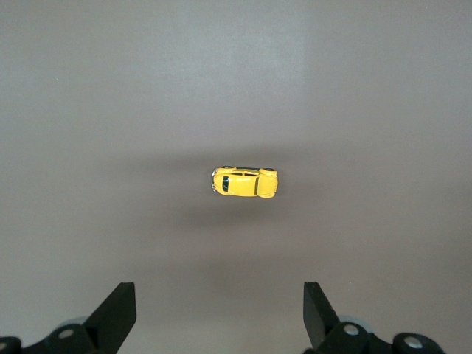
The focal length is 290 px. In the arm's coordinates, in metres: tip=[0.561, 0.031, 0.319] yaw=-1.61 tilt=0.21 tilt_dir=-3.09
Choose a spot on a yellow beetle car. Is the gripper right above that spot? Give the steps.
Yellow beetle car: pixel (230, 181)
Going straight down, the gripper lands at: (228, 160)
Error right in the image ≈ 0.003 m
Error up in the image ≈ -0.025 m
Image right, in the arm's axes = (cos(yaw), sin(yaw)) = (cos(-1.61), sin(-1.61)) = (-0.039, -0.999)
Image up, in the arm's axes = (-sin(yaw), cos(yaw)) = (0.999, -0.039)
Move = error right × image right + error up × image up = 0.003 × (-0.039, -0.999) + (-0.025) × (0.999, -0.039) = (-0.025, -0.002) m
Target = tip + move = (0.561, 0.031) + (-0.025, -0.002) = (0.536, 0.029) m
Length of the move = √((-0.025)² + (-0.002)²) = 0.025 m
Lined up (within 0.02 m)? 0.025 ≥ 0.02, so no
